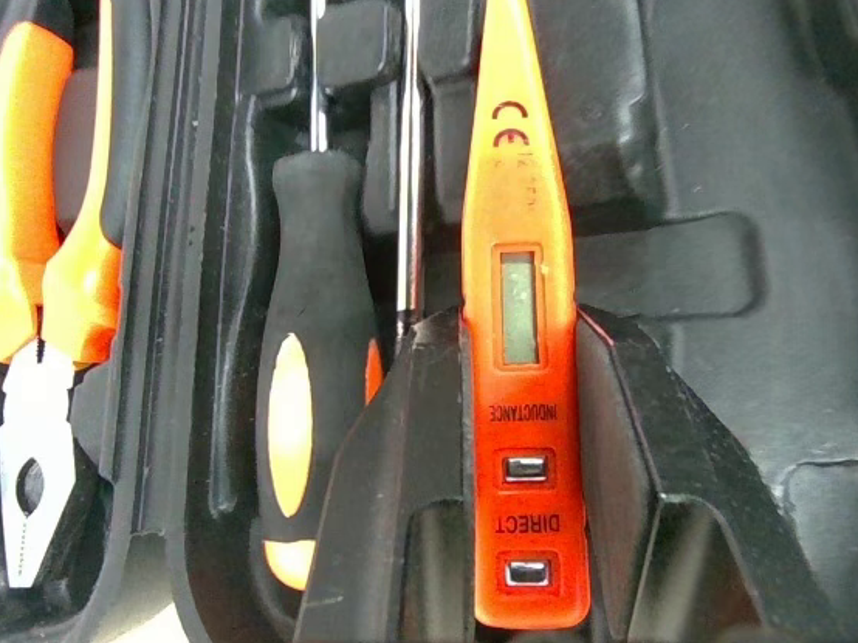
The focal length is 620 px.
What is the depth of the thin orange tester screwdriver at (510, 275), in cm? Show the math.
True span ≈ 1.7 cm
Opposite edges: (463, 277), (573, 273)
Span in the image = √((573 − 463)² + (277 − 273)²) = 110 px
Depth = focal length × true span ÷ span in the image = 620 × 1.7 ÷ 110 = 9.6 cm
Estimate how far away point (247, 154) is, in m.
0.126
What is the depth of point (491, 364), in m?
0.089
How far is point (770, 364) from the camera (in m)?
0.106
